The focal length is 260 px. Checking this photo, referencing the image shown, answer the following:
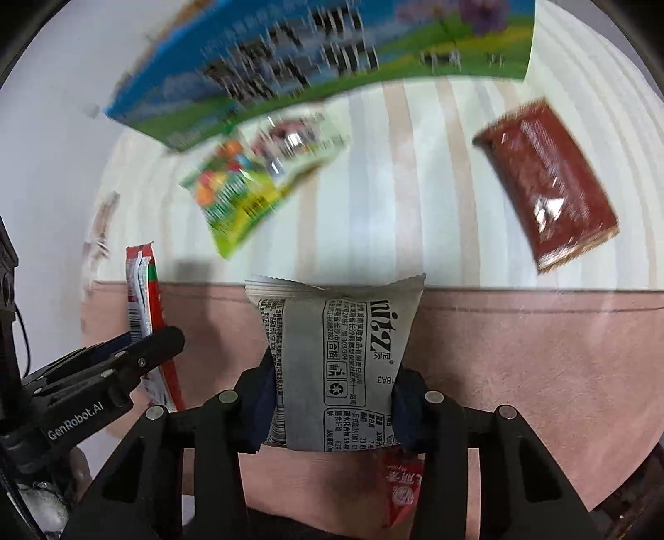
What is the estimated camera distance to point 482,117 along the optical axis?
0.403ft

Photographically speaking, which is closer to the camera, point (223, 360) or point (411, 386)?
point (411, 386)

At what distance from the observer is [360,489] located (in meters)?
0.150

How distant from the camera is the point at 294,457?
169mm

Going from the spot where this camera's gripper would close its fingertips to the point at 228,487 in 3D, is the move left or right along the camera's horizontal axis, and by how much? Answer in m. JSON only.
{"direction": "left", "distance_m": 0.023}

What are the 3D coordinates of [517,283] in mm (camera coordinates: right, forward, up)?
(104, 113, -1)

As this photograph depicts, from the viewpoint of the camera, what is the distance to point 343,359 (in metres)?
0.089

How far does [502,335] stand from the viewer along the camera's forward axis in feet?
0.379

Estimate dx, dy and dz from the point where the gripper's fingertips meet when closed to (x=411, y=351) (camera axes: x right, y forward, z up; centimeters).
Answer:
(4.6, 0.9, -0.4)

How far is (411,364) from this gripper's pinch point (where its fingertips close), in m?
0.049

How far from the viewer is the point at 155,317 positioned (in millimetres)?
138

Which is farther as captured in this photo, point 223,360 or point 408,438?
point 223,360

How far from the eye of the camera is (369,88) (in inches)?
6.09

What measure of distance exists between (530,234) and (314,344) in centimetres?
13.1

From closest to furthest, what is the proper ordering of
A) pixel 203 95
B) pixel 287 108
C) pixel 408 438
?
pixel 408 438 → pixel 203 95 → pixel 287 108

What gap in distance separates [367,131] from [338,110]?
3.8 cm

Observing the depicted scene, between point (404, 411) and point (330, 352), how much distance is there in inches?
1.34

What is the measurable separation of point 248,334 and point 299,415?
10.8cm

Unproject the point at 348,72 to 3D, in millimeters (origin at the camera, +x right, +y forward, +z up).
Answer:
(14, 139, 150)

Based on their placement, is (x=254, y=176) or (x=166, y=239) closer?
(x=254, y=176)

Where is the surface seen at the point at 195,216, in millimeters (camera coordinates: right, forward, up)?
(-128, 216, 61)

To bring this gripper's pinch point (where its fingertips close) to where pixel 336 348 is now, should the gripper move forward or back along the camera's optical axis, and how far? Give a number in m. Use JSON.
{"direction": "back", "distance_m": 0.039}

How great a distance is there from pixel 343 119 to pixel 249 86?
0.079 meters

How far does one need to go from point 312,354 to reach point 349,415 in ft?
0.091

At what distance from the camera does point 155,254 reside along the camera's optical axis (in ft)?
0.771

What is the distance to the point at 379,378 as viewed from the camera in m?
0.087

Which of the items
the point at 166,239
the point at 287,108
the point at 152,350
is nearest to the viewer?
the point at 152,350
